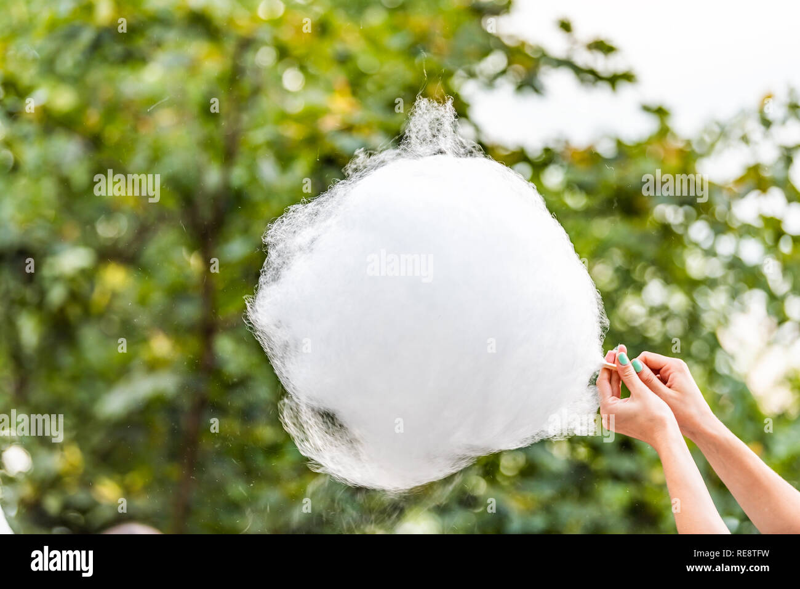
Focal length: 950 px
[INFO] the white cotton candy near (424, 314) - width: 0.45 m
[INFO] range to the white cotton candy near (424, 314): 1.18 m
